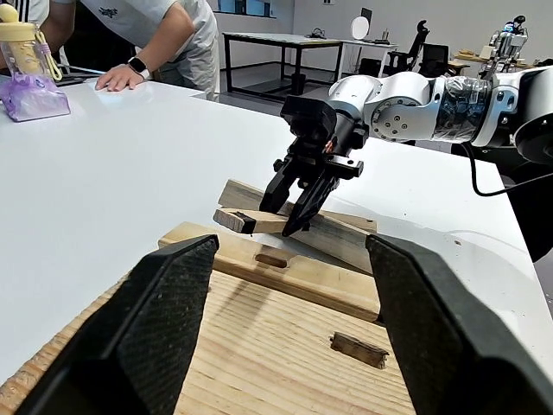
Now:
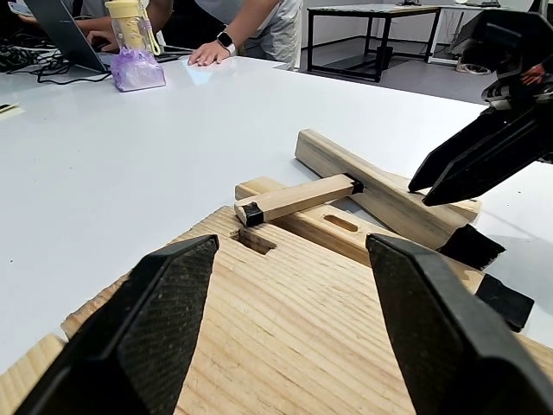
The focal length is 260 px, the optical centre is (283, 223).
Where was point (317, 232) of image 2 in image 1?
[250, 274]
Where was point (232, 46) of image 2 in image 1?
[146, 71]
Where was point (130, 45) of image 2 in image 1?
[24, 70]
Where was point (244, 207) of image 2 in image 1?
hidden
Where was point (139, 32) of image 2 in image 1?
[35, 56]
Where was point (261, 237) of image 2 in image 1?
hidden
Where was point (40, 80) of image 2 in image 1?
out of view
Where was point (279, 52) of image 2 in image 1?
[197, 77]
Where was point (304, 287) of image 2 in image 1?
[240, 332]
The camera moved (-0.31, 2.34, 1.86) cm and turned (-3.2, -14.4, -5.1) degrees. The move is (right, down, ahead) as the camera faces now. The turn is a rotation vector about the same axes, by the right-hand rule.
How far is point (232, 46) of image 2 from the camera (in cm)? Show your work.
In image 1: (146, 71)
Lens distortion: small
Corrected for the turn = (146, 71) rotated by (3.2, 14.4, 5.1) degrees = (231, 57)
Parallax in y = 57 - 46 = 11 px
Pixels from centre = 57 - 223 = -166 px
Depth = (focal length · move down - pixels from centre · move ahead) / parallax = (260 · 2.34 - (-166) · 1.86) / 11 = (608.4 - (-308.76)) / 11 = 917.16 / 11 = 83.4 cm
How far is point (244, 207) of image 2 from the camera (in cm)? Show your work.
In image 1: hidden, so can't triangulate
Depth by eye ≈ 21.3 cm
